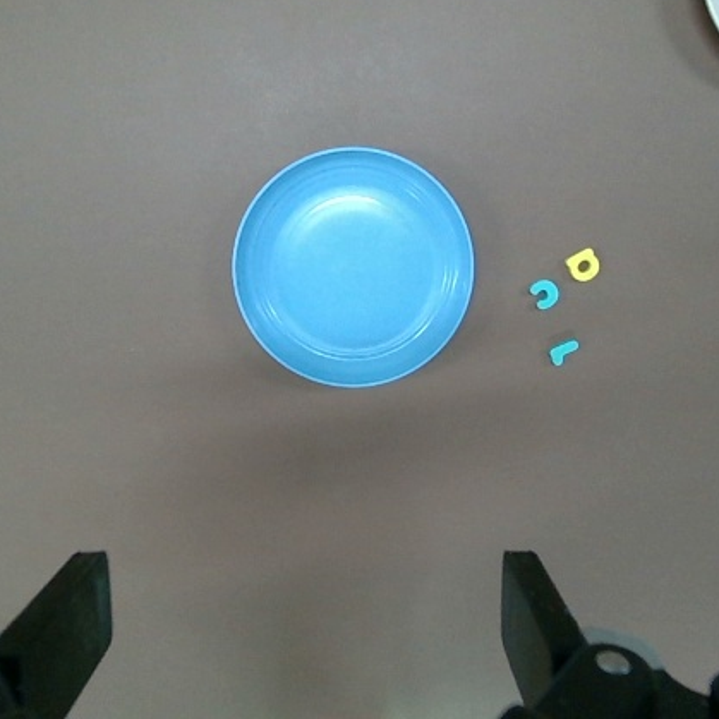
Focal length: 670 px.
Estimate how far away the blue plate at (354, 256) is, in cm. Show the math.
Real size: about 19.8 cm
Edges: (353, 148), (353, 386)
Apparent size = 386 - 148 = 238 px
Depth = focal length * real size / apparent size = 670 * 19.8 / 238 = 55.7 cm
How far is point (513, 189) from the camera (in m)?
0.559
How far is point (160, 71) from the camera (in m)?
0.540
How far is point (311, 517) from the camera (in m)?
0.611
